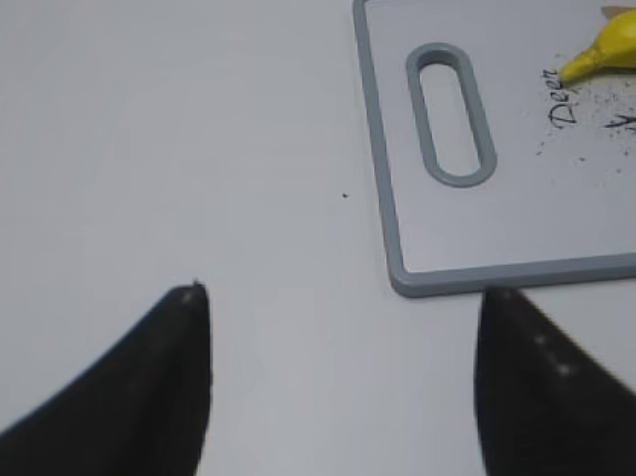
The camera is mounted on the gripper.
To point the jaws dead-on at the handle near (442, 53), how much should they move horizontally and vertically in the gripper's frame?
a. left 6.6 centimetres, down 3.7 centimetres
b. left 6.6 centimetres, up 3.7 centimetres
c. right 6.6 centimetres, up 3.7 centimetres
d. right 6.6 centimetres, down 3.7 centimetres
d. right 6.6 centimetres, down 3.7 centimetres

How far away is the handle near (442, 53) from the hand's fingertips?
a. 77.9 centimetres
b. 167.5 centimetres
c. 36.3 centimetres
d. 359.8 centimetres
c. 36.3 centimetres

